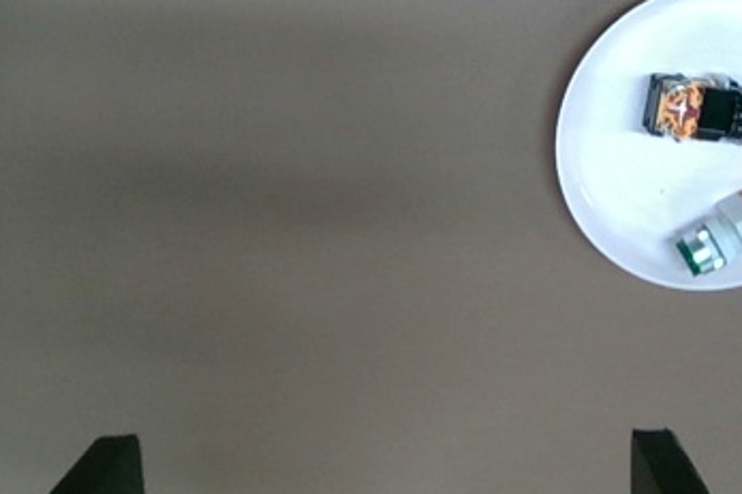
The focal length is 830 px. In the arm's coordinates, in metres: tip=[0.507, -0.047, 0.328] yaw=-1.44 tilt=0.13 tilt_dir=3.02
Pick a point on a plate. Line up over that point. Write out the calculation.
Plate: pixel (638, 187)
Going straight down, the gripper lands at: (435, 111)
Gap right in the image ≈ 0.122 m
Gap up in the image ≈ -0.047 m
Image right, in the arm's axes = (cos(yaw), sin(yaw)) = (cos(-1.44), sin(-1.44)) = (0.130, -0.991)
Image up, in the arm's axes = (-sin(yaw), cos(yaw)) = (0.991, 0.130)
Move = gap right × image right + gap up × image up = 0.122 × (0.130, -0.991) + (-0.047) × (0.991, 0.130) = (-0.031, -0.127) m
Goal = tip + move = (0.507, -0.047) + (-0.031, -0.127) = (0.476, -0.174) m
Distance to move = √((-0.031)² + (-0.127)²) = 0.131 m
Already lined up (within 0.02 m)? 0.131 ≥ 0.02, so no
